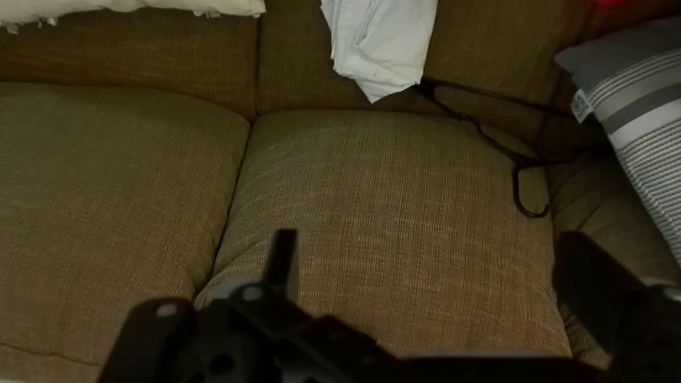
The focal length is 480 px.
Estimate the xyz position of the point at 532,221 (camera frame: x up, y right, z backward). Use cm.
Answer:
(-4.5, 29.1, -72.3)

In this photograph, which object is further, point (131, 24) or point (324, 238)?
point (131, 24)

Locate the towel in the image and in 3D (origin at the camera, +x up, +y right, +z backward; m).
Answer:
(383, 30), at (0.246, 0.066, -0.728)

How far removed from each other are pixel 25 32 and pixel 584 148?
1004 mm

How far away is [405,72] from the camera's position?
2.550ft

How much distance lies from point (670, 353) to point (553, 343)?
1.807ft

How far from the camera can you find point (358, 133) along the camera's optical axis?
78.9cm

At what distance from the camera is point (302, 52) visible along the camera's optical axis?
32.27 inches

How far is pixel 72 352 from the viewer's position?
22.15 inches

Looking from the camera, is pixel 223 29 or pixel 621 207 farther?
pixel 223 29

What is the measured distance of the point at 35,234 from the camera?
62.3 centimetres

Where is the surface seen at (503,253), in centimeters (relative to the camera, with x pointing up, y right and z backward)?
(-8.4, 22.1, -65.0)

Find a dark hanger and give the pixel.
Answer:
(499, 148)

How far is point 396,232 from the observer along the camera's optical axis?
64.4 centimetres

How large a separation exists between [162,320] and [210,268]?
0.60m

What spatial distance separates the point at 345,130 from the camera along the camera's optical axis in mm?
796

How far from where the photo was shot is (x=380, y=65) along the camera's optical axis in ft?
2.51

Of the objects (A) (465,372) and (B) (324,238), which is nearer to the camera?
(A) (465,372)

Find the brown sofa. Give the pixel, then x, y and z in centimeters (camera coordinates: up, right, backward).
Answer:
(396, 221), at (-4.1, 7.7, -65.7)

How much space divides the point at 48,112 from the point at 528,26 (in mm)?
795
